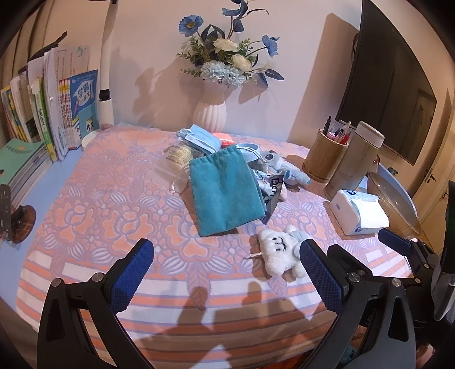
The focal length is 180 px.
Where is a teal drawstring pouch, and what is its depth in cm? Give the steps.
Pixel: (228, 200)
Opposite edges: (194, 200), (255, 179)
Span in the image = sqrt((255 - 194)^2 + (200 - 179)^2) = 65 px
True span ≈ 9.2 cm
Depth = focal length * true span / span in the image = 180 * 9.2 / 65 = 25.5 cm
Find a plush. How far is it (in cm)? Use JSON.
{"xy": [280, 247], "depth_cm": 20.6}
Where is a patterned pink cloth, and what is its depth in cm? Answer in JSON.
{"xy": [206, 306], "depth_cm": 16.0}
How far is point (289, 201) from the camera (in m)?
0.327
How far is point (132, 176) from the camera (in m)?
0.286
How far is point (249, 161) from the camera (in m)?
0.333
